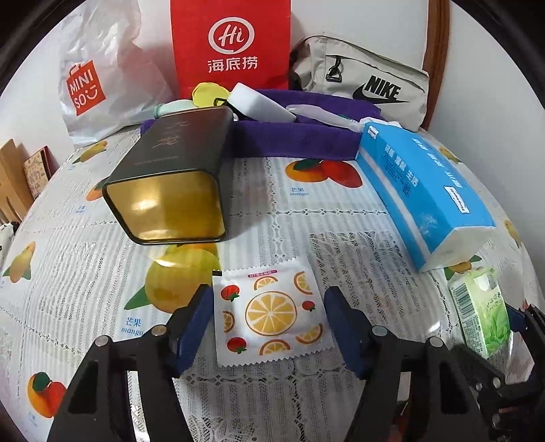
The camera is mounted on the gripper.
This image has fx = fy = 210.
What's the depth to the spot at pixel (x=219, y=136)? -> 12.9 cm.
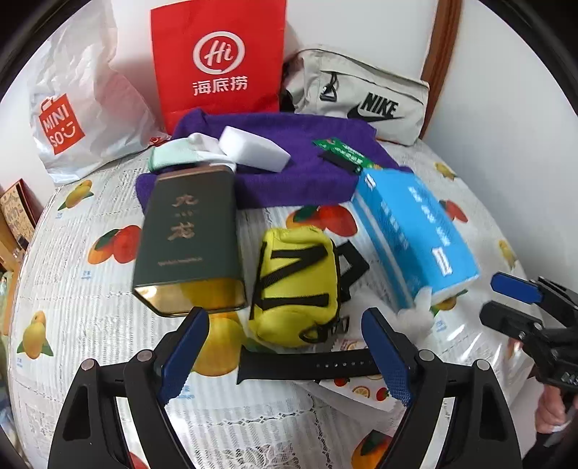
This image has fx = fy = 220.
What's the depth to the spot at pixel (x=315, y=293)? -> 15.5 cm.
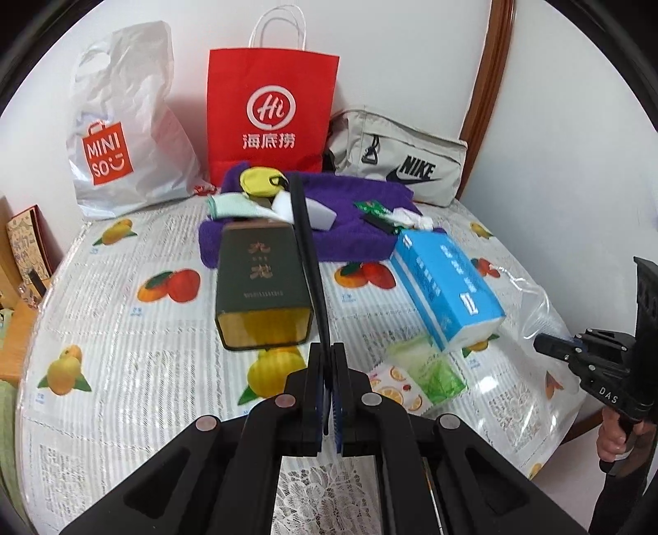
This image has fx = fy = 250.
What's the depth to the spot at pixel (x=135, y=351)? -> 19.4 cm.
